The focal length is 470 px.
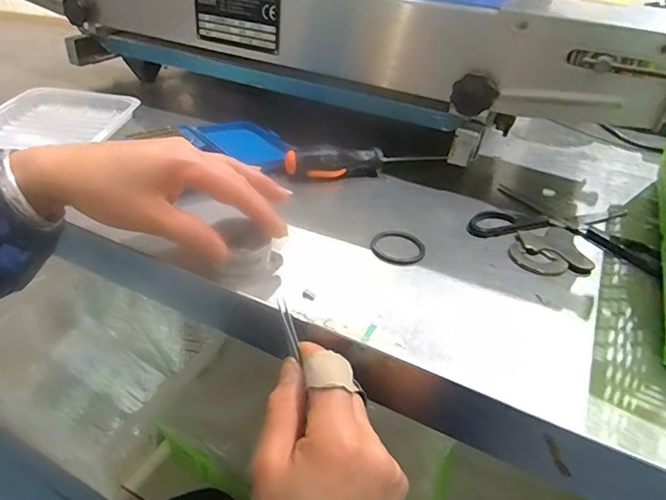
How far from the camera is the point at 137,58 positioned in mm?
608

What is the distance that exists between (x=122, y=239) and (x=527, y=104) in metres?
0.372

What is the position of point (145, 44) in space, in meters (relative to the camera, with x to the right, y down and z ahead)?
(-0.247, -0.269, 0.592)

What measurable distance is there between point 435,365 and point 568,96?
0.923ft

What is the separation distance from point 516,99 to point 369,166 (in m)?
0.142

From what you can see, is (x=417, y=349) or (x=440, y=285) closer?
(x=417, y=349)

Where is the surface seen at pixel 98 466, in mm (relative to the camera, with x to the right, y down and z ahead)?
(-366, 339, 697)

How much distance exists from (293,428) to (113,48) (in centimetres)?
57.8

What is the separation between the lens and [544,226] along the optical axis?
1.381 feet

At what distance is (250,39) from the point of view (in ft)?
1.656

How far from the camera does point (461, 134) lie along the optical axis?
44.7cm

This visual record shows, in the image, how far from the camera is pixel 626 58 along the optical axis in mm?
393

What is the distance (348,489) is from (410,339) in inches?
3.94

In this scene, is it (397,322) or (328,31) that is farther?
(328,31)

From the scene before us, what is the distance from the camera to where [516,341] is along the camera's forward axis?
1.022ft

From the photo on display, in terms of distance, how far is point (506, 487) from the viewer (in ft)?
2.657

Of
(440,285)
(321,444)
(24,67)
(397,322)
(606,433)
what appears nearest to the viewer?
(321,444)

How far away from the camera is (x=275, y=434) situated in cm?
25.3

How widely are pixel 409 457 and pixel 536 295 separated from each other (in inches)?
18.90

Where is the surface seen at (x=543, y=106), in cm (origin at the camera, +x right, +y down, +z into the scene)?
(18.7, -12.9, 43.8)

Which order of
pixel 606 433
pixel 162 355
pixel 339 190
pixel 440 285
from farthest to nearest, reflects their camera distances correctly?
pixel 162 355, pixel 339 190, pixel 440 285, pixel 606 433

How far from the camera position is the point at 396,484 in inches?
9.84
